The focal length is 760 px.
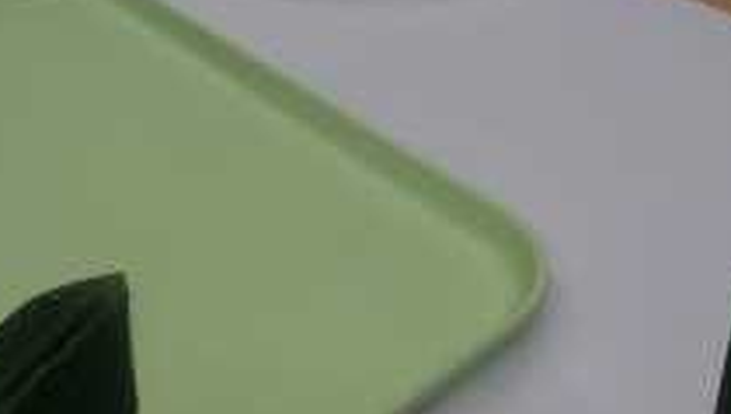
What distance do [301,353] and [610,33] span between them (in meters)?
0.25

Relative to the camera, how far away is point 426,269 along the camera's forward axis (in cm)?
23.2

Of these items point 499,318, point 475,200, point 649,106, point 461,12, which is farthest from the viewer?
point 461,12

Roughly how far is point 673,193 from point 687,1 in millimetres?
176

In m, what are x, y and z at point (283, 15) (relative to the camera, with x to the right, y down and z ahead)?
(-0.040, -0.092, 0.378)

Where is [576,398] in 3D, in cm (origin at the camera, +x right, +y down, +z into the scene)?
(5.6, 5.1, 19.9)

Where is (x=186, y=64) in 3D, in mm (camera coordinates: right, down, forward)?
(-76, -60, 327)

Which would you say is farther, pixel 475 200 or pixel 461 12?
pixel 461 12

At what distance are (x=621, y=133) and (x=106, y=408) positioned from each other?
0.26m

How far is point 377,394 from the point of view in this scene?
195 millimetres

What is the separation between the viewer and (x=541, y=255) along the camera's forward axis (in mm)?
225

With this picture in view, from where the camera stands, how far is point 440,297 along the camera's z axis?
22.4 centimetres

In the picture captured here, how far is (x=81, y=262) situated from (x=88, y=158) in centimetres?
5.6

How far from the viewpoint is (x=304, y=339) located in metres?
0.21

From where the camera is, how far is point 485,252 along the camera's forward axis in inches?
9.36

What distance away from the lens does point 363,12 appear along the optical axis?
1.258ft

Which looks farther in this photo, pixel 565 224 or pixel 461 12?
pixel 461 12

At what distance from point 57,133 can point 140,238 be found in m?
0.07

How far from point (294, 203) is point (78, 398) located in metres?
0.18

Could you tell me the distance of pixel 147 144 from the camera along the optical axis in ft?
0.92

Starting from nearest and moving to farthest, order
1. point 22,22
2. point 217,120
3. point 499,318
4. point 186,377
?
point 186,377, point 499,318, point 217,120, point 22,22

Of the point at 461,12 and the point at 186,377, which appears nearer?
the point at 186,377

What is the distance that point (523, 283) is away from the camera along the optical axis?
0.22m
